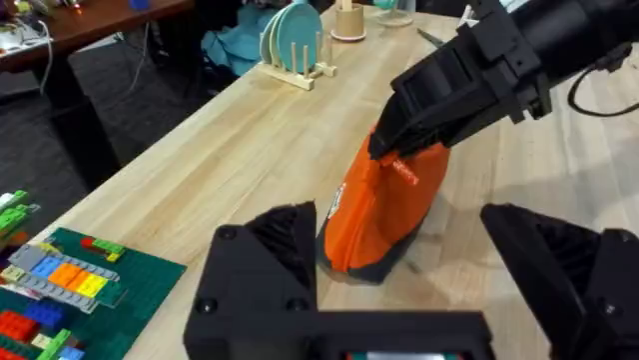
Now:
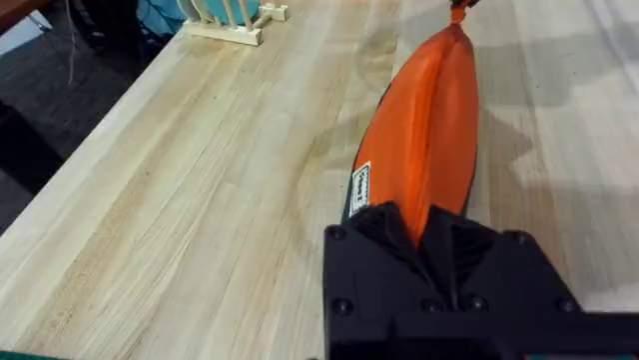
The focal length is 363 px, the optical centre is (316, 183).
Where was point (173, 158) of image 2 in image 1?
[236, 152]
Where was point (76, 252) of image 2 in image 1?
[162, 196]
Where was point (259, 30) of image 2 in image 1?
[312, 79]
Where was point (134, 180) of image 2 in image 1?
[207, 161]
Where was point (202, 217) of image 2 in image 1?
[251, 192]
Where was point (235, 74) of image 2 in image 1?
[289, 106]
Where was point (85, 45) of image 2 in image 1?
[150, 60]
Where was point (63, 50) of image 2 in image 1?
[131, 60]
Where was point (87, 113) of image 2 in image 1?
[136, 116]
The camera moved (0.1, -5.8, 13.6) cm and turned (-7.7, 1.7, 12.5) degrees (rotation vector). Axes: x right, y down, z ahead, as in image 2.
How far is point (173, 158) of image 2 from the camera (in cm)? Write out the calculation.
Same point in image 1: (236, 152)
Lens distortion: small
Corrected for the turn = (236, 152) rotated by (7.7, -1.7, -12.5) degrees = (213, 122)
Shift in x = 213 − 173 = 40 px
Pixels from centre = 213 − 316 = -103 px
Depth = (focal length × move right − pixels from centre × move ahead) ÷ shift = (363 × 0.1 − (-103) × 13.6) ÷ 40 = (36.3 − (-1400.8)) ÷ 40 = 1437.1 ÷ 40 = 35.9 cm
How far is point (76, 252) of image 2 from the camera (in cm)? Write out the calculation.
Same point in image 1: (162, 196)
Lens distortion: small
Corrected for the turn = (162, 196) rotated by (7.7, -1.7, -12.5) degrees = (151, 182)
Shift in x = 151 − 76 = 75 px
Pixels from centre = 151 − 316 = -165 px
Depth = (focal length × move right − pixels from centre × move ahead) ÷ shift = (363 × 0.1 − (-165) × 13.6) ÷ 75 = (36.3 − (-2244)) ÷ 75 = 2280.3 ÷ 75 = 30.4 cm
